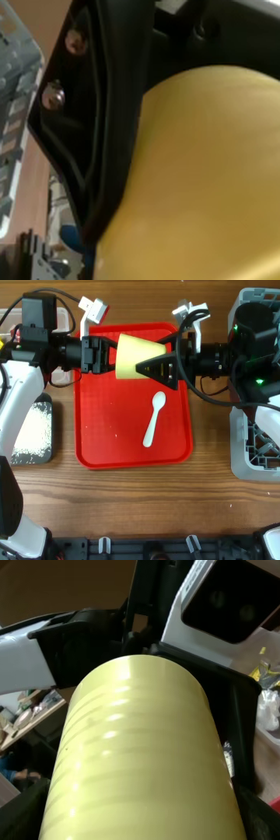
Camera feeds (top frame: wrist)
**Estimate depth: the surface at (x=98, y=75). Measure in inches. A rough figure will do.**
5 inches

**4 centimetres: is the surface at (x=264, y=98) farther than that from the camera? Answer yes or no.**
yes

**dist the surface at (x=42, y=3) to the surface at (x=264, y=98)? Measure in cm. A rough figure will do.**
77 centimetres

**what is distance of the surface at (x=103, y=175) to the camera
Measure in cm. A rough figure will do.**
10 centimetres

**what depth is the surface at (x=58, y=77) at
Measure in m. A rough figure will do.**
0.15 metres

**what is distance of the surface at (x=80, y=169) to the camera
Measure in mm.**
115 millimetres

